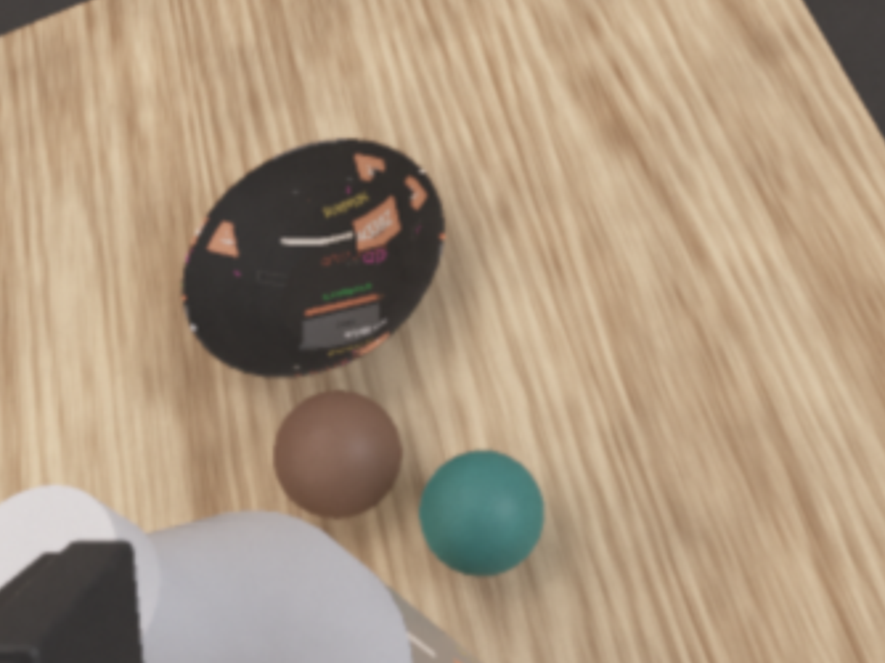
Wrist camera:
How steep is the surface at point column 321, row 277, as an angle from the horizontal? 0°
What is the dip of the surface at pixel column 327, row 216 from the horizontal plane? 43°
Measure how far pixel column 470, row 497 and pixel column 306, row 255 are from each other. 149 millimeters
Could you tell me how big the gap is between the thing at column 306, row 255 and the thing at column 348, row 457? 7 millimeters
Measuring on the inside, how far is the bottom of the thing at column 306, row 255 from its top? 28 millimeters
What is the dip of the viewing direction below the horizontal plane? 56°
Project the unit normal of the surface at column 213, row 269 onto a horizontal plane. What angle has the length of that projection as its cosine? 40°
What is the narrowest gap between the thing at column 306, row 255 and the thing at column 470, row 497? 49 millimeters
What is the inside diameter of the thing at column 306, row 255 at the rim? 99 millimeters
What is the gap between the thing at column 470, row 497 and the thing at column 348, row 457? 15 millimeters
